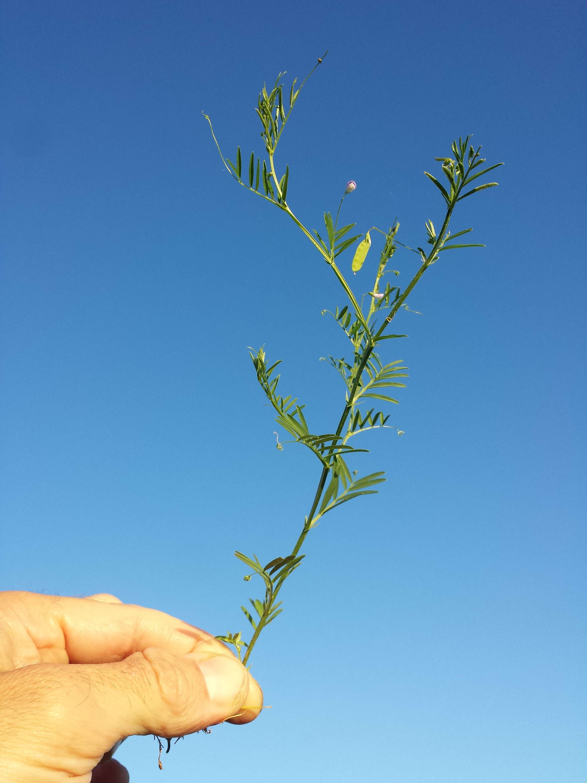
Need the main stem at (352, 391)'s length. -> 13.0 cm
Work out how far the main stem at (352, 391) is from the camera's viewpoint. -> 18.2 cm
